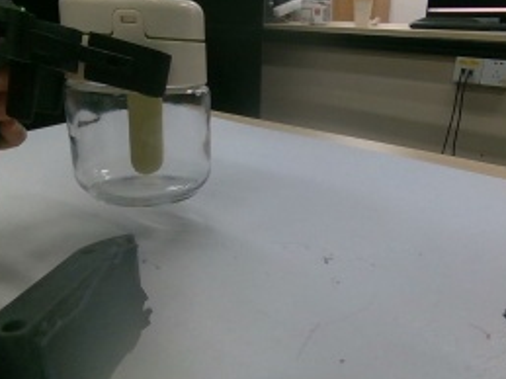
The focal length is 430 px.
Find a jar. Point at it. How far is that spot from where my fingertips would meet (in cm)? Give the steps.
Where the fingertips would meet: pixel (324, 249), depth ≈ 11.2 cm
Jar: pixel (139, 135), depth ≈ 24.6 cm
Ahead = object depth - fingertip depth = 24.6 - 11.2 = 13.4 cm
Right of the fingertips ≈ -9.6 cm
Down from the fingertips ≈ -5.8 cm
Total distance = √(ahead² + right² + down²) = √(13.4² + (-9.6)² + (-5.8)²) = 17.5 cm
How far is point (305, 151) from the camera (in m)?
0.466
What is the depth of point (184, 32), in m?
0.235
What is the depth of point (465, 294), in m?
0.242
